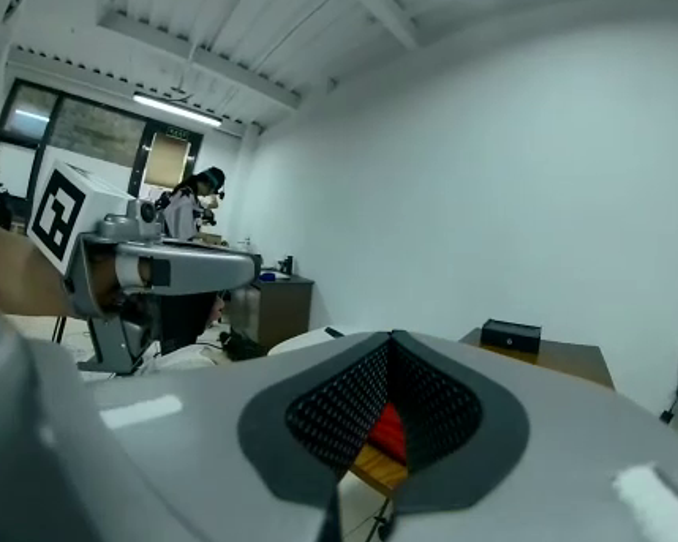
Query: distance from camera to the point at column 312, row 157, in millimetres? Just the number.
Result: 2158
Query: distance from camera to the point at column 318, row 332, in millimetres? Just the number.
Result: 1595
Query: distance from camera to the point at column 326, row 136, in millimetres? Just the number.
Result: 1998
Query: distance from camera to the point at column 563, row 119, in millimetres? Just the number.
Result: 643
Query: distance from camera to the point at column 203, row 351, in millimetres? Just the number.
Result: 1032
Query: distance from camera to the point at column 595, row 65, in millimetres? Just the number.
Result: 440
